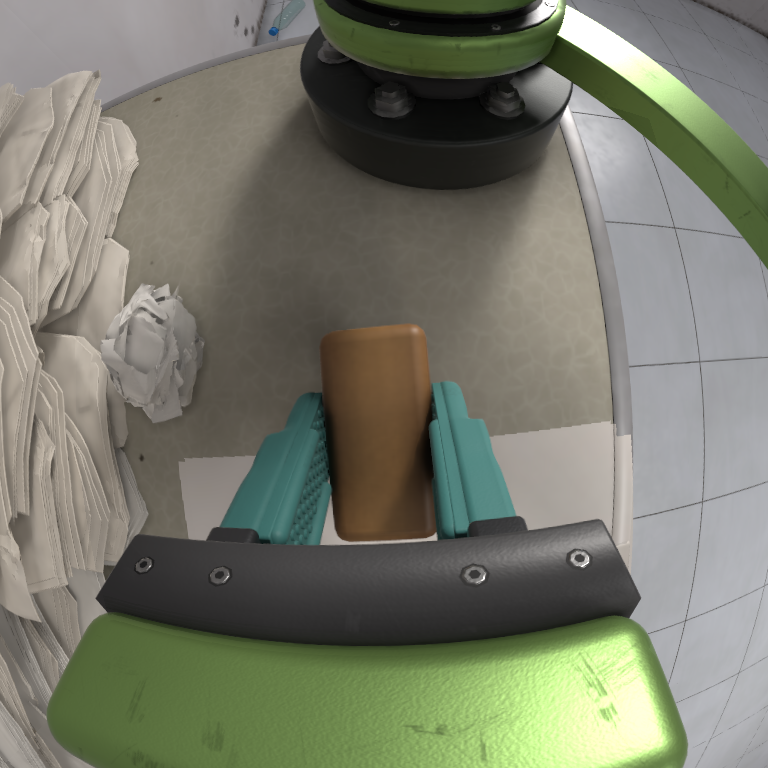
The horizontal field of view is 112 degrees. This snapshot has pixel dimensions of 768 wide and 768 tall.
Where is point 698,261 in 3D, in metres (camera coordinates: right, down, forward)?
(0.931, -0.363, 0.860)

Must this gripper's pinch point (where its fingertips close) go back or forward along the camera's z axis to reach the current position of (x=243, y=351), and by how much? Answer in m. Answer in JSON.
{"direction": "forward", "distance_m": 0.067}

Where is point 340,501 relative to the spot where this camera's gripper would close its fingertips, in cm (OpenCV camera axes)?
(-1.4, 2.9, -1.7)

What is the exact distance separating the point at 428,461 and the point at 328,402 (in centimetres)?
4.1

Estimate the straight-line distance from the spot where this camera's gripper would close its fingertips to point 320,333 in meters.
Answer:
0.083

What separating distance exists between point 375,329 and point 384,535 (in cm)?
7.4

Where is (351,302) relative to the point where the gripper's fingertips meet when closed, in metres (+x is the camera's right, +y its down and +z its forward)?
(-0.017, -0.059, 0.063)

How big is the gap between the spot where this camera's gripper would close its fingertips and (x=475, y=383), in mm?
76

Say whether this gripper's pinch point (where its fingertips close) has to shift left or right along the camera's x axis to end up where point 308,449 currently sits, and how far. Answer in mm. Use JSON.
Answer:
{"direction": "left", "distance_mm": 21}

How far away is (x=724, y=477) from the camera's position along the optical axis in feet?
2.697

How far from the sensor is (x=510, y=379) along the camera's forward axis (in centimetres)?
20.7

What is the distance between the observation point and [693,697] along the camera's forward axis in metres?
0.768

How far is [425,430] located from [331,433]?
0.033m

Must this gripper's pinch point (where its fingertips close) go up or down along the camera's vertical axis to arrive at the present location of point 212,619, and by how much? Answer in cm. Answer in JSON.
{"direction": "down", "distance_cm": 2.4}

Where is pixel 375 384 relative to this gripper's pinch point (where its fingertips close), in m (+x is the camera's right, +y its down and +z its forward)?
(-0.002, -0.013, -0.016)

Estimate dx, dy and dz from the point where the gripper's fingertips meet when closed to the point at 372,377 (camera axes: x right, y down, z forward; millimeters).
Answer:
(-3, -16, -16)

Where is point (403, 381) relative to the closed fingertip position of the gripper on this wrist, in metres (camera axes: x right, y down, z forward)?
(0.008, -0.014, -0.017)

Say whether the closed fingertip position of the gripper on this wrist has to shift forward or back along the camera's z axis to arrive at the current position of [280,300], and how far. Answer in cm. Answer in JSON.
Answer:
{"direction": "forward", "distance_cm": 6.6}

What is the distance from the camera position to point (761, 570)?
0.780 metres

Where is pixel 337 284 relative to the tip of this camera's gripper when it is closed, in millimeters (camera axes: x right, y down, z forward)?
(-25, -70, 64)
